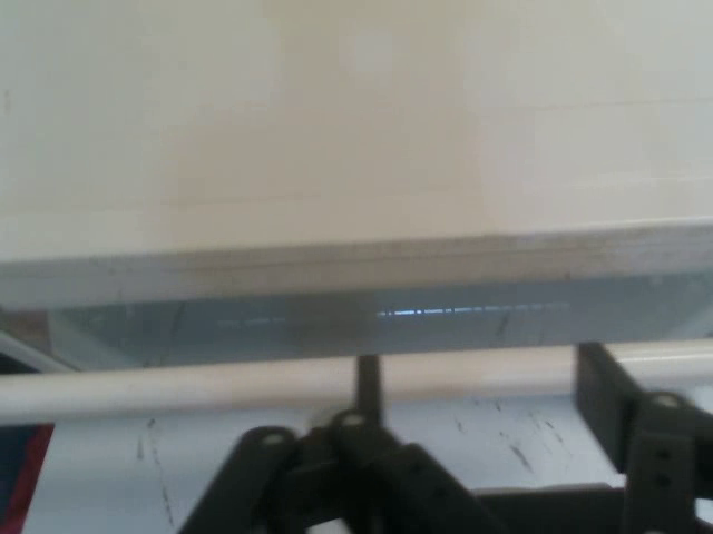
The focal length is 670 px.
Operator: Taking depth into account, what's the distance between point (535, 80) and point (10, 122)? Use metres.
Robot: Somewhere around 0.218 metres.
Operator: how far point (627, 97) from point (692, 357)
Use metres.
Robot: It comes to 0.108 metres.
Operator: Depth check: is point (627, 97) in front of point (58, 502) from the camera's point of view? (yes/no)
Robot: Yes.
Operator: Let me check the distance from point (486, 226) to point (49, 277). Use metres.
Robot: I get 0.171 metres.
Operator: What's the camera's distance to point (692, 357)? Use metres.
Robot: Around 0.253 metres.
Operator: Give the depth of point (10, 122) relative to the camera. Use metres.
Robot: 0.280 metres.
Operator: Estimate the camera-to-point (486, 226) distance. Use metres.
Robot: Looks like 0.258 metres.
